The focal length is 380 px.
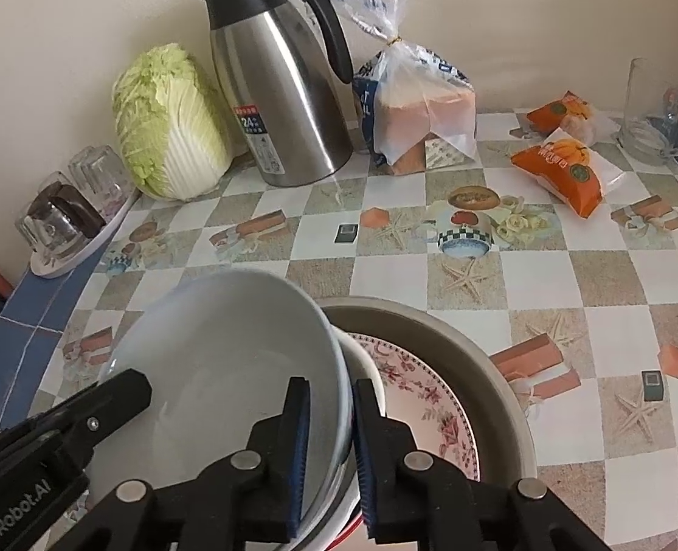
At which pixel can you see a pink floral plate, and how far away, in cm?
[432,398], 19.7 cm

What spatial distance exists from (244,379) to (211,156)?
377 millimetres

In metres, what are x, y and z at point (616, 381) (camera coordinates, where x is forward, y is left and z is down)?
(0.211, -0.206, 0.075)

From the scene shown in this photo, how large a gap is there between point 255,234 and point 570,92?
1.501 ft

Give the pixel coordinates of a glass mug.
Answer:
(651, 112)

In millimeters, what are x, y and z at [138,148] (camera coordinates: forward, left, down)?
(392, 244, -159)

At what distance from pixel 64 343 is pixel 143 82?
0.338 metres

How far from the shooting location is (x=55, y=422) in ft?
0.291

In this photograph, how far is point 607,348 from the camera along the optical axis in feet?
0.751

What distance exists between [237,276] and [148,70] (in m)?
0.364

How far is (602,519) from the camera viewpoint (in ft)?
0.513

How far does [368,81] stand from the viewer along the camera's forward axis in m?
0.347

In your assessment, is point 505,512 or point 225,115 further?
point 225,115

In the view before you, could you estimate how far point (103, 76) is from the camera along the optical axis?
479 mm

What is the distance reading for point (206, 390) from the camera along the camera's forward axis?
14.7cm

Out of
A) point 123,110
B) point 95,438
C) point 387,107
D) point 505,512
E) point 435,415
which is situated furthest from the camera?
point 123,110

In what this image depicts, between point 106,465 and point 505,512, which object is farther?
point 106,465

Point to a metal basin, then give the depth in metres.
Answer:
(499,379), 0.183 metres

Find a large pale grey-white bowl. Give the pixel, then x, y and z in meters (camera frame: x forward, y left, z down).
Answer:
[225,349], at (0.152, 0.048, 0.031)

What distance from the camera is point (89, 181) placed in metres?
0.532

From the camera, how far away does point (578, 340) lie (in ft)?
0.792

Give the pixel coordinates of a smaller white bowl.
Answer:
(368, 367)
